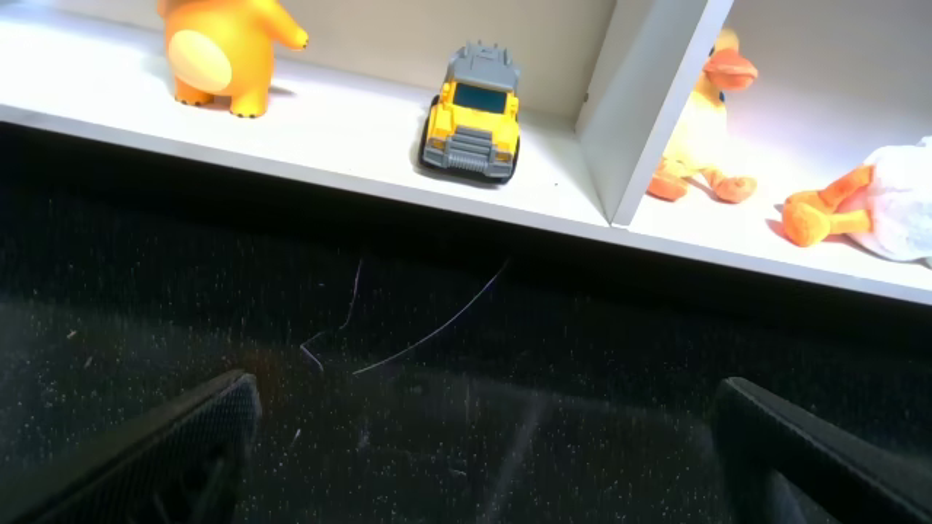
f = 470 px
Q: Lateral offset, tool tip to the yellow plush duck at column 696, row 146?
A: 6 inches right.
Q: Estimate the straight-line distance from the gripper tips to the shelved yellow truck at column 471, row 140.
A: 8 inches.
Q: how far forward must the claw go to be level with the yellow plush duck at column 696, row 146
A: 11 inches.
